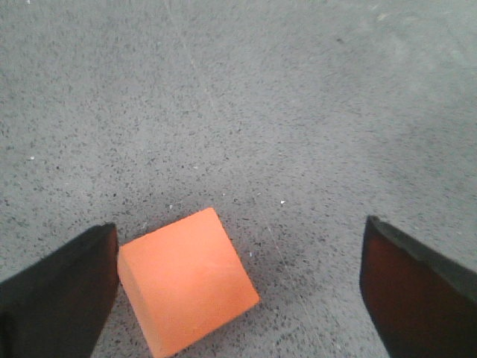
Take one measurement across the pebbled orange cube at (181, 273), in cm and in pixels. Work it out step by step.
Actual span ~ 6.1 cm
Edges: (160, 228), (208, 331)
Span in the image = sqrt((208 - 160)**2 + (331 - 228)**2) = 114 px
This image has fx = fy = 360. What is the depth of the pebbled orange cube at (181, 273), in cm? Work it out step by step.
Depth = focal length * actual span / span in the image = 360 * 6.1 / 114 = 19.3 cm
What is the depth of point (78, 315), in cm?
8.3
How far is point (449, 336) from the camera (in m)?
0.072
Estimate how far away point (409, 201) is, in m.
0.362
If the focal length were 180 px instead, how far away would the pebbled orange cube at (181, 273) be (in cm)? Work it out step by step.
Depth = focal length * actual span / span in the image = 180 * 6.1 / 114 = 9.6 cm
